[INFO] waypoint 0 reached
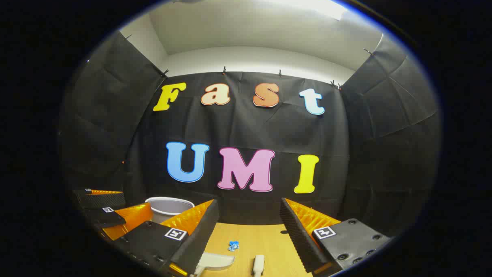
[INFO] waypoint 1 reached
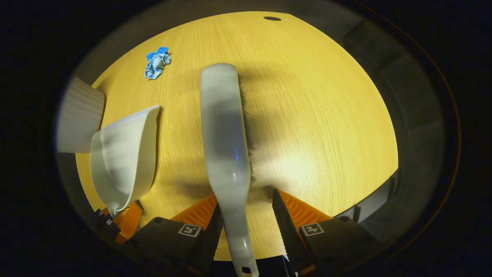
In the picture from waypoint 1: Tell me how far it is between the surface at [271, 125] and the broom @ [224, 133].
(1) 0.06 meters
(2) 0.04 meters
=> 1
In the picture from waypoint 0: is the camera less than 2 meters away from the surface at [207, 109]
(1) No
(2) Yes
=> 2
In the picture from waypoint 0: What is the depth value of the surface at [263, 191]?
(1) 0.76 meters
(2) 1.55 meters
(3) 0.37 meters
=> 1
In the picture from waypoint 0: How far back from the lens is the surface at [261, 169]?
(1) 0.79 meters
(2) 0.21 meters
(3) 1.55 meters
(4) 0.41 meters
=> 1
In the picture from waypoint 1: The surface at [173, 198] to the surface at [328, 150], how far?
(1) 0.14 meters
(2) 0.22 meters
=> 2
